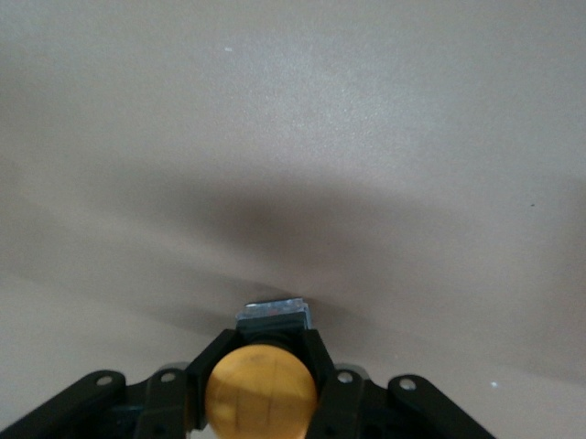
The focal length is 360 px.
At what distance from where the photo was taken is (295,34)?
17.5 cm

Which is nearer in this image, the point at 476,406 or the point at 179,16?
the point at 179,16

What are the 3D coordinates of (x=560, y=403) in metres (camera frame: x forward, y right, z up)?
(0.208, 0.157, -0.108)

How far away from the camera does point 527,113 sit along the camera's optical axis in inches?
7.02

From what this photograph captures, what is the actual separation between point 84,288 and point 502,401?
0.255 meters

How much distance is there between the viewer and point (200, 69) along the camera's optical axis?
0.180 metres

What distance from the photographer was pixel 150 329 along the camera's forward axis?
20.8cm

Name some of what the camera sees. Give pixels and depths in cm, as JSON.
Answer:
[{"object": "orange-yellow button", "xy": [261, 394], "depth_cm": 12.1}]

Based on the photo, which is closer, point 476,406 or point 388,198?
point 388,198

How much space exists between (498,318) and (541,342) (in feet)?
0.097

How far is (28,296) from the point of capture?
207 mm

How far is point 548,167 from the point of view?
183mm

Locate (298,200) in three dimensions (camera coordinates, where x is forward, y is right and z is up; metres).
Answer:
(0.191, 0.002, 0.011)

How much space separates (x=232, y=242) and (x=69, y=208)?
0.305 feet

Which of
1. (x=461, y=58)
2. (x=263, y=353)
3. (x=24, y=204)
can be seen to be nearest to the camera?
(x=263, y=353)

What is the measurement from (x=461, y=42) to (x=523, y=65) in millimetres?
33

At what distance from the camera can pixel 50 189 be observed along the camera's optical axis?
0.194 m

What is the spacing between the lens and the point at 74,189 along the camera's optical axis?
19.4 centimetres
